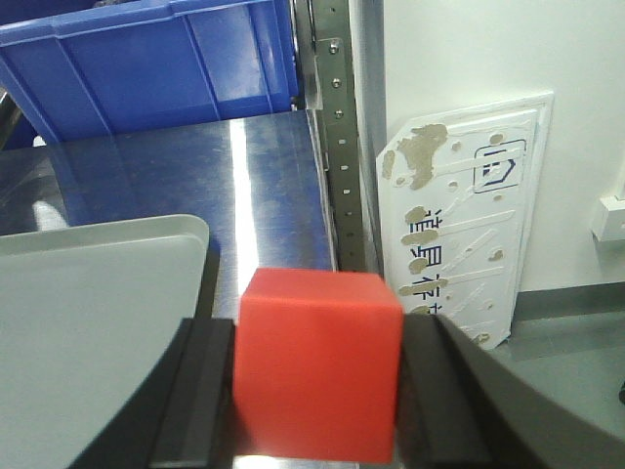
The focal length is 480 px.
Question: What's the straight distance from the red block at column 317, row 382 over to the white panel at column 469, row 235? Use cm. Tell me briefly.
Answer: I'd say 95.4 cm.

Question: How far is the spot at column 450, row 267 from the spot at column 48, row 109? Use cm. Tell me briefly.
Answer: It's about 80.0 cm.

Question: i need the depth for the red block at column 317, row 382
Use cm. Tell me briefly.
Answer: 9.4 cm.

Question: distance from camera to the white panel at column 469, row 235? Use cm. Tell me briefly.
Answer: It's roughly 99.3 cm from the lens.

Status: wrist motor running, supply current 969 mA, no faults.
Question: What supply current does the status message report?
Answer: 969 mA

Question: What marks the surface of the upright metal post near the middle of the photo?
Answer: A row of holes

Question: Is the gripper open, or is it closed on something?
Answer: It is closed on a red block.

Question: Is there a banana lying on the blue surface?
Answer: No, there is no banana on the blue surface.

